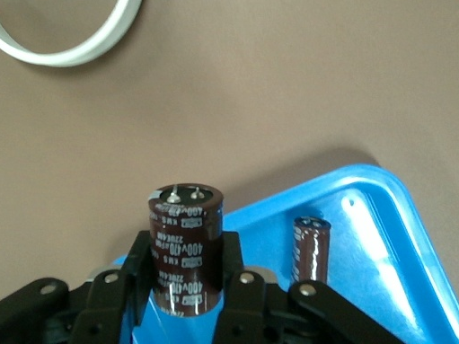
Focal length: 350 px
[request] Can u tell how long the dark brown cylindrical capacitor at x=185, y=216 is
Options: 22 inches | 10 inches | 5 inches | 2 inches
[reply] 2 inches
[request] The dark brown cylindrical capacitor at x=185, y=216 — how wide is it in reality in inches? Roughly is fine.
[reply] 1 inch
